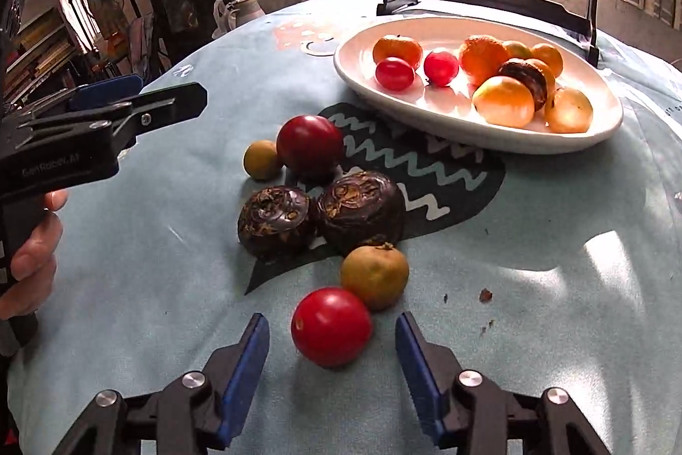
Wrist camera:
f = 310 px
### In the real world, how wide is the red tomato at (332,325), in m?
It's about 0.029 m across.

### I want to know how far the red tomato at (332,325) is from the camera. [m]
It's about 0.105 m away.

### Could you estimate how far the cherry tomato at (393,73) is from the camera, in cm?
Around 21.0 cm.

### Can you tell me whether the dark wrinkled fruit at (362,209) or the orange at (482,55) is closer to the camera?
The dark wrinkled fruit sits closer.

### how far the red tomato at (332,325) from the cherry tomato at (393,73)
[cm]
That's roughly 19.5 cm.

